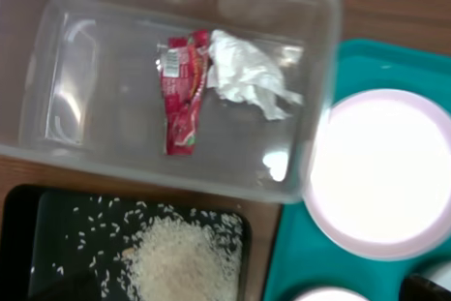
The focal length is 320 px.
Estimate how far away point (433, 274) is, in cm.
34.2
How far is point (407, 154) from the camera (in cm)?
35.9
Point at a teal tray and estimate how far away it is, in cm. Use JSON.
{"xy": [377, 66], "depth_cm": 36.2}
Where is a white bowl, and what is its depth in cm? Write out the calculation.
Location: (388, 195)
Opposite edges: (373, 259), (412, 93)
Apparent size = sqrt((412 - 373)**2 + (259 - 93)**2) = 171 px
Actual size ~ 18.8 cm
Depth = focal length * actual size / apparent size = 320 * 18.8 / 171 = 35.2 cm
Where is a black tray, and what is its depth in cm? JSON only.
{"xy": [15, 285], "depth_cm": 36.2}
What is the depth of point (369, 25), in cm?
36.7
